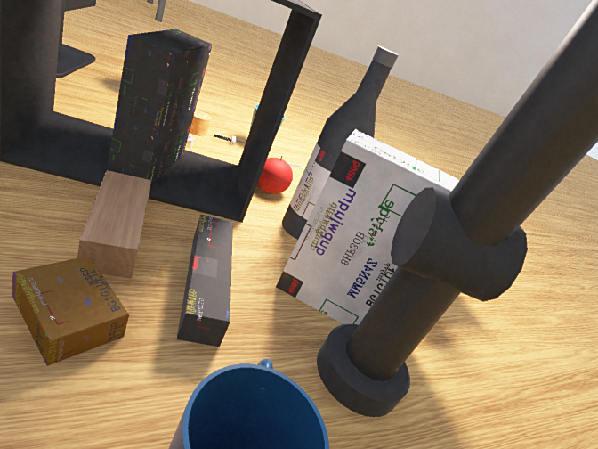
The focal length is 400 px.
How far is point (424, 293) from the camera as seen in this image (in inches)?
13.91

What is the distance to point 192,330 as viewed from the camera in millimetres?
390

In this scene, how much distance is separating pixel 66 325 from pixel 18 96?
14.41 inches

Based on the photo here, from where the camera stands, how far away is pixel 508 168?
28.9cm

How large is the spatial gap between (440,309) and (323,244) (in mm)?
160

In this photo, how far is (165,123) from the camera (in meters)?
0.55

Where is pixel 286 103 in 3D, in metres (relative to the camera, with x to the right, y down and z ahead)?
(-0.016, -0.160, 0.525)

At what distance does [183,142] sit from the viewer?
68.4 centimetres

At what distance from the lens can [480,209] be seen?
308 mm

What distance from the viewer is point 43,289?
13.52 inches

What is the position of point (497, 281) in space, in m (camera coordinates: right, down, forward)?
(0.160, 0.045, 0.327)

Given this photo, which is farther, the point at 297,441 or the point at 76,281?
the point at 76,281

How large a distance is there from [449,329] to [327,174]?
0.29 metres

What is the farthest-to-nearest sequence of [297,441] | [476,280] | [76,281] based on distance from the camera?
[76,281] > [476,280] > [297,441]

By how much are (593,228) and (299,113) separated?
117.8 centimetres

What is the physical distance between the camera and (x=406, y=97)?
2571 mm

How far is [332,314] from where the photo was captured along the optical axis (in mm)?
514

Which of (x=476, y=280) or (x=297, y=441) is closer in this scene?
(x=297, y=441)

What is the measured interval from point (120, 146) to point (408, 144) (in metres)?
1.18

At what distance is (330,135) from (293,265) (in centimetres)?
19.6

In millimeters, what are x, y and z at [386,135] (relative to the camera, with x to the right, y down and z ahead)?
(324, -329, 1484)

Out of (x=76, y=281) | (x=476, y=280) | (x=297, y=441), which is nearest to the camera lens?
(x=297, y=441)
